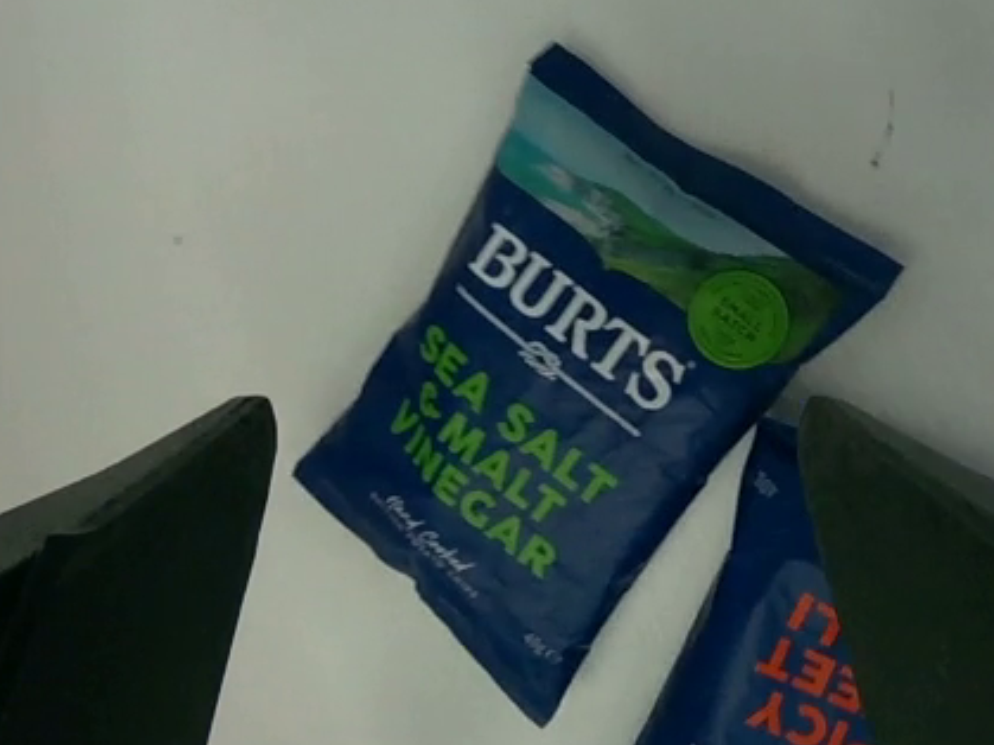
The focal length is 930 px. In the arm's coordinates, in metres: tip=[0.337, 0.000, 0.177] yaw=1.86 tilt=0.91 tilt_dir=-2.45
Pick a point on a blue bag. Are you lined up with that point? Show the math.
Blue bag: pixel (632, 295)
Going straight down, the gripper lands at: (759, 332)
Offset right in the picture ≈ -0.040 m
Offset up in the picture ≈ 0.011 m
Picture right, in the arm's axes = (cos(yaw), sin(yaw)) = (cos(1.86), sin(1.86)) = (-0.285, 0.958)
Picture up, in the arm's axes = (-sin(yaw), cos(yaw)) = (-0.958, -0.285)
Move = offset right * picture right + offset up * picture up = -0.040 * (-0.285, 0.958) + 0.011 * (-0.958, -0.285) = (0.001, -0.041) m
New position = tip + move = (0.337, 0.000) + (0.001, -0.041) = (0.338, -0.041) m
Distance to move = sqrt(0.001^2 + (-0.041)^2) = 0.041 m
Lined up (within 0.02 m)? 0.041 >= 0.02, so no
